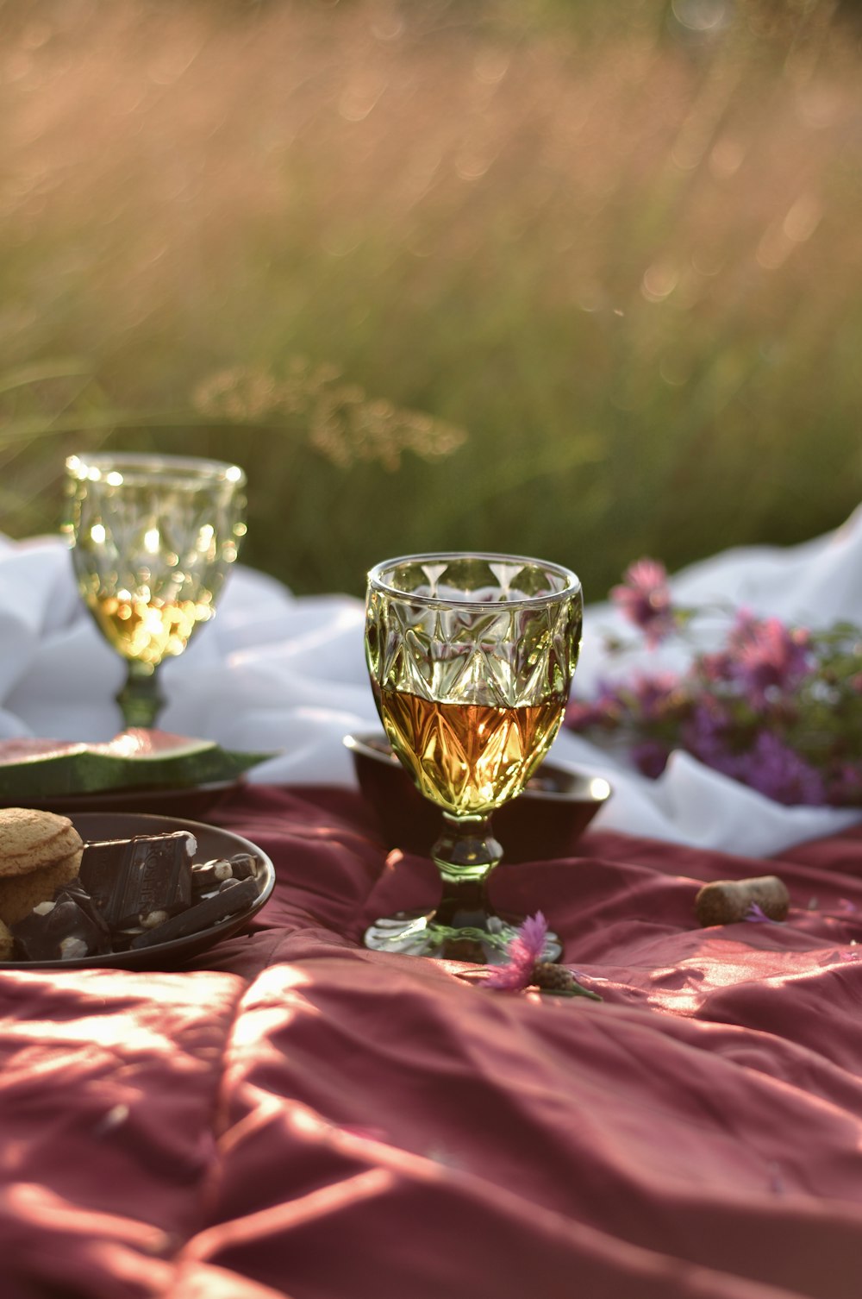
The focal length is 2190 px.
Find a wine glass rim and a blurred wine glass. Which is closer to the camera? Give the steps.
Wine glass rim: at (484, 556), depth ≈ 94.3 cm
Blurred wine glass: at (151, 556), depth ≈ 107.4 cm
Depths: 94.3 < 107.4
Closer: wine glass rim
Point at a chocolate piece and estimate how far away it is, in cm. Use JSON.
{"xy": [202, 913], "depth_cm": 80.8}
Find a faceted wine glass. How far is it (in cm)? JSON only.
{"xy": [470, 718], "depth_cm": 87.2}
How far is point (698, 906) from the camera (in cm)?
95.6
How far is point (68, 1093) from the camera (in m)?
0.710
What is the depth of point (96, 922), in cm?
81.0
